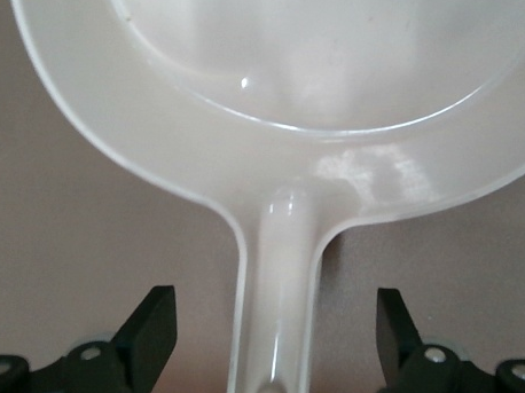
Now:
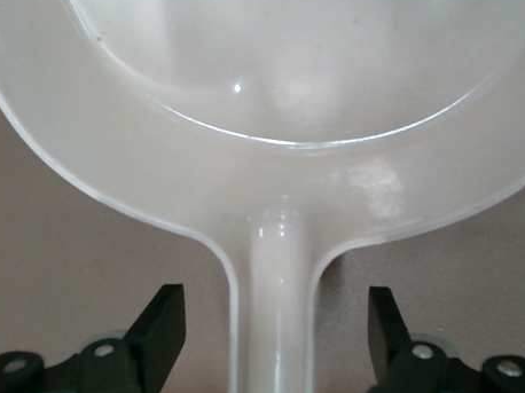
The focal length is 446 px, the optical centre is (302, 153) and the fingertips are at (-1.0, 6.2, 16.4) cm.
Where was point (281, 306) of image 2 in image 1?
[284, 279]
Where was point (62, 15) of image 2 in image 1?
out of view
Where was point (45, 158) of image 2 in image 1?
[77, 125]
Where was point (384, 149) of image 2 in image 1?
[389, 140]
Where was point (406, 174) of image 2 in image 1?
[408, 165]
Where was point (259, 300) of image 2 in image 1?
[264, 273]
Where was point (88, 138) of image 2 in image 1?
[115, 111]
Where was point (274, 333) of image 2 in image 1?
[276, 306]
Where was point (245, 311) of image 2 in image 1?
[251, 281]
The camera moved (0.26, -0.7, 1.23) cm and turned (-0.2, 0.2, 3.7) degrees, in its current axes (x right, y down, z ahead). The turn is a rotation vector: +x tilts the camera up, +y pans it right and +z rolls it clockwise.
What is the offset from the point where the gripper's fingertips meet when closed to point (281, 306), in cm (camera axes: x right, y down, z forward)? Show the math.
In image 1: (284, 279)
Lens distortion: small
With the camera's turn undone = (284, 279) rotated by (0.2, -0.2, -3.7) degrees = (291, 278)
Parallax in y = 278 - 306 = -28 px
Pixels from centre = 278 - 153 = 125 px
Depth = (focal length * move down - pixels from centre * move ahead) / parallax = (446 * (-0.7) - 125 * 1.23) / (-28) = (-312.2 - 153.75) / (-28) = -465.95 / (-28) = 16.6 cm
Right of the camera = (x - centre x) * depth / focal length = (281 - 302) * 16.6 / 446 = -0.8 cm
Down from the camera = (y - centre y) * depth / focal length = (306 - 153) * 16.6 / 446 = 5.7 cm
From the fingertips = (right, down, depth) - fingertips = (-0.8, 5.7, 16.6) - (-1.0, 6.2, 16.4) = (0.2, -0.5, 0.2) cm
Between the fingers? yes
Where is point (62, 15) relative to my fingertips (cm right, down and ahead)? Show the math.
In image 1: out of view, so can't triangulate
Depth by eye ≈ 18.5 cm
Right of the camera ≈ -10.1 cm
Down from the camera ≈ -5.8 cm
From the fingertips = (right, down, depth) - fingertips = (-10.1, -5.8, 18.5) - (-1.0, 6.2, 16.4) = (-9.1, -12.0, 2.1) cm
Between the fingers? no
